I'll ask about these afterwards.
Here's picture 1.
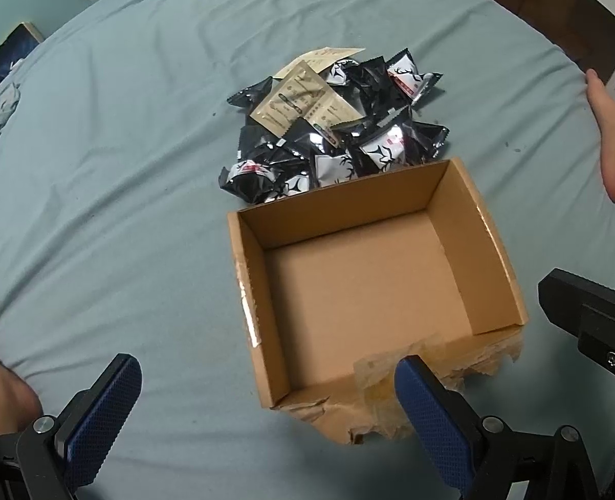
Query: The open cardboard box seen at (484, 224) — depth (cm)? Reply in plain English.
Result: The open cardboard box seen at (484, 224) sits about 19 centimetres away.
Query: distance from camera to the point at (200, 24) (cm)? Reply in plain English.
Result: 40 centimetres from the camera.
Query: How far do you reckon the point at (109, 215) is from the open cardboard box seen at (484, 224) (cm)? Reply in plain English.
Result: It comes to 35 centimetres.
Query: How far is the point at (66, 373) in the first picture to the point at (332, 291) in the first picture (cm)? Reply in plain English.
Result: It comes to 29 centimetres.
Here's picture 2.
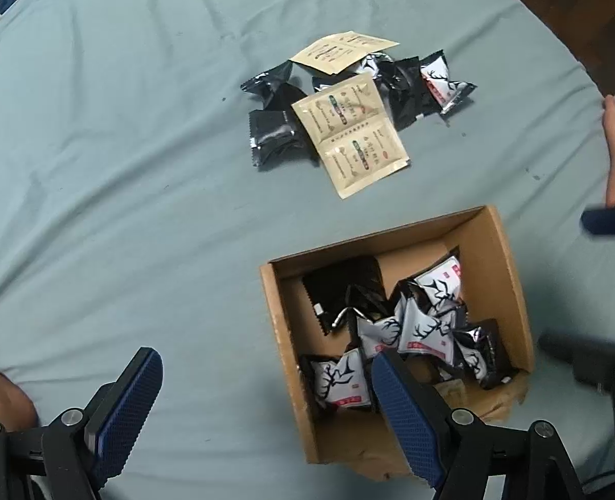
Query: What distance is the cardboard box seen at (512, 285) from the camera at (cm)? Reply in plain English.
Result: Close to 19 centimetres.
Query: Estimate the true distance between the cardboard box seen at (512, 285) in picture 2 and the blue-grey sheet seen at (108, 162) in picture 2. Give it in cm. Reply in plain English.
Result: About 37 centimetres apart.
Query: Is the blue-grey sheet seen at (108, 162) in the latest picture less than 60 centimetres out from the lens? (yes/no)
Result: yes
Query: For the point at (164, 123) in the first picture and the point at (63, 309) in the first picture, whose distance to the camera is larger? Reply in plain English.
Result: Looks like the point at (164, 123) in the first picture.
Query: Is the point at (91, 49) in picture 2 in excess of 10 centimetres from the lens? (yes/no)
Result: yes
